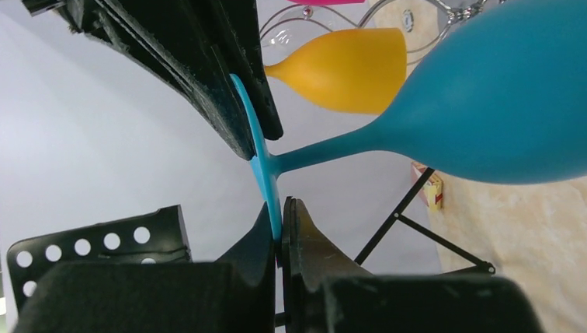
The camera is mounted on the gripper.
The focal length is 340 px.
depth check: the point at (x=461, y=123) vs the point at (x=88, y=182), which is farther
the point at (x=88, y=182)
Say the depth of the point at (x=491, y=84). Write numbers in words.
eleven centimetres
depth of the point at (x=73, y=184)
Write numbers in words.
seventy-one centimetres
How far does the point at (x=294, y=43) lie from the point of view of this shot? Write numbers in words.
seventy-seven centimetres
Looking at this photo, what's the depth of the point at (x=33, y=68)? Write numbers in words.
seventy-two centimetres
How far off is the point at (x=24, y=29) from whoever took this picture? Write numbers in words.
seventy-three centimetres
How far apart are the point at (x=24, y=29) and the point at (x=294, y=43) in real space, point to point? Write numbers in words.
sixty-one centimetres
